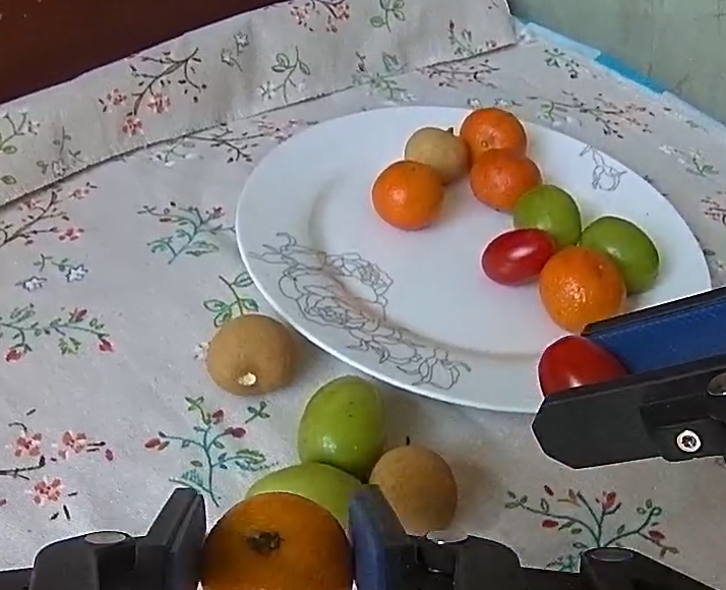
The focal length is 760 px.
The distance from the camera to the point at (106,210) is 334 mm.
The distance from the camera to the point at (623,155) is 416 mm.
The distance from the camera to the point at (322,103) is 424 mm.
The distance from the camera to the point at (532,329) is 290 mm.
